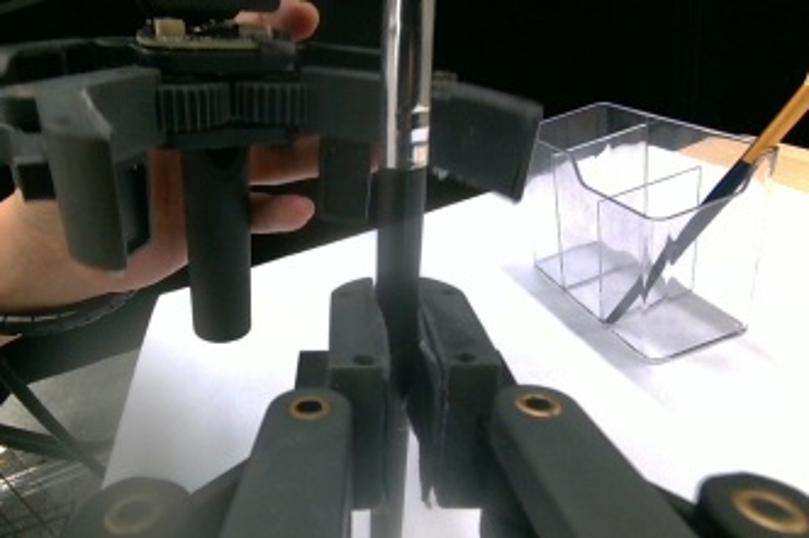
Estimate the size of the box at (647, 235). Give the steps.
Physical span ≈ 12.3 cm
Edges: (530, 210), (756, 260)
Span in the image = √((756 − 530)² + (260 − 210)²) = 231 px
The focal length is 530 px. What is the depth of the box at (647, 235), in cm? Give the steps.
Depth = focal length × physical span ÷ span in the image = 530 × 12.3 ÷ 231 = 28.2 cm
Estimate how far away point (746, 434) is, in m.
0.228
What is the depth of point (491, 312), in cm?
34.8
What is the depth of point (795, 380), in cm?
24.3
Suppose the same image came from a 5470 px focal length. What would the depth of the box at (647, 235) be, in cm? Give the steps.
Depth = focal length × physical span ÷ span in the image = 5470 × 12.3 ÷ 231 = 291.3 cm
